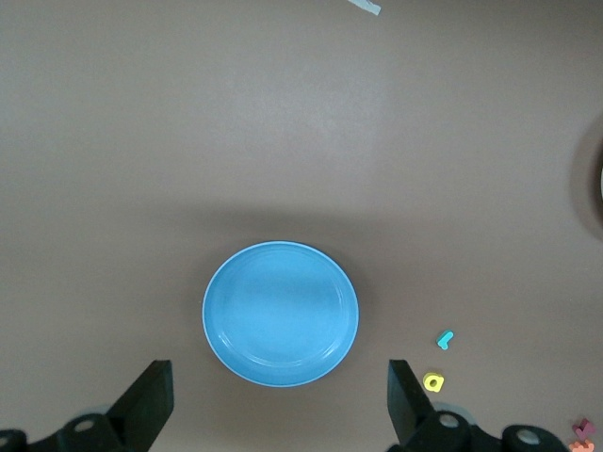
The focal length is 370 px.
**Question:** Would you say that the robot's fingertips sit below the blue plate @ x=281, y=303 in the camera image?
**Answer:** Yes.

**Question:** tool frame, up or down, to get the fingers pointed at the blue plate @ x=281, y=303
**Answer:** Shift down.

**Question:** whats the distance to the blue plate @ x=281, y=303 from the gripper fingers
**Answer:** Something like 12.6 in.

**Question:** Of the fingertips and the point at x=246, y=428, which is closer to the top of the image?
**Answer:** The fingertips are nearer the top of the image than the point at x=246, y=428.

